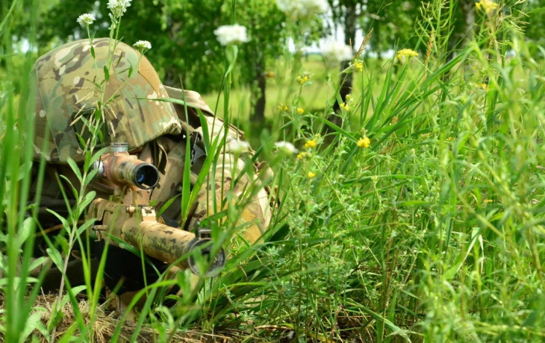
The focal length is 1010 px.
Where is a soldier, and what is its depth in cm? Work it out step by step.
Position in the image: (142, 139)
Edge pixels: (36, 65), (251, 242)
Size in pixels = sqrt((251 - 36)**2 + (242 - 65)**2) = 278 px
Physical size ~ 57.4 cm
Distance from the camera = focal length * physical size / size in pixels = 1010 * 57.4 / 278 = 208.5 cm
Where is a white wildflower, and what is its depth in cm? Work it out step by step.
Position in the image: (231, 34)
Edge pixels: (213, 33), (247, 35)
Size in pixels = sqrt((247 - 213)**2 + (35 - 33)**2) = 34 px
Physical size ~ 4.4 cm
Distance from the camera = focal length * physical size / size in pixels = 1010 * 4.4 / 34 = 130.7 cm
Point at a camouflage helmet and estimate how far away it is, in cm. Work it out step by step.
Position in the image: (84, 95)
Edge pixels: (36, 102), (166, 96)
Size in pixels = sqrt((166 - 36)**2 + (102 - 96)**2) = 130 px
Physical size ~ 26.7 cm
Distance from the camera = focal length * physical size / size in pixels = 1010 * 26.7 / 130 = 207.4 cm
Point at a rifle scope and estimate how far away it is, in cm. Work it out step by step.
Position in the image: (127, 168)
Edge pixels: (101, 159), (158, 180)
Size in pixels = sqrt((158 - 101)**2 + (180 - 159)**2) = 61 px
Physical size ~ 10.8 cm
Distance from the camera = focal length * physical size / size in pixels = 1010 * 10.8 / 61 = 178.8 cm
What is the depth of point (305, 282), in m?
1.593
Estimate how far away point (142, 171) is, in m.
1.744
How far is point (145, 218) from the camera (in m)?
1.695
